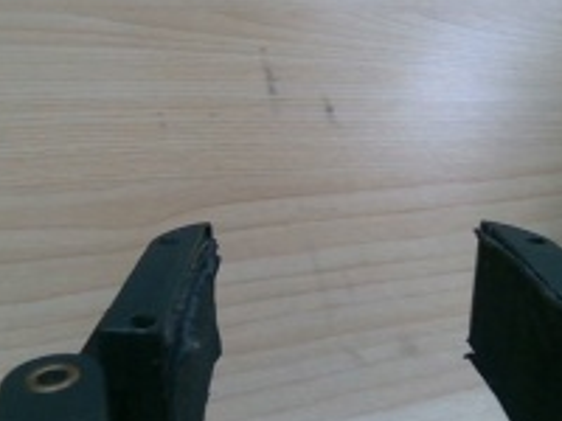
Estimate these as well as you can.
| depth of pixel x=529, y=71 | 27.0 cm. |
| depth to pixel x=363, y=88 | 24.6 cm. |
| pixel x=490, y=96 behind pixel x=377, y=360 (depth) | 8.4 cm. |
| distance from camera to pixel x=82, y=7 | 25.4 cm. |
| pixel x=465, y=335 compared to pixel x=372, y=130, nearer | Pixel x=465, y=335. |
| Euclidean pixel x=372, y=130–pixel x=529, y=71 | 9.1 cm. |
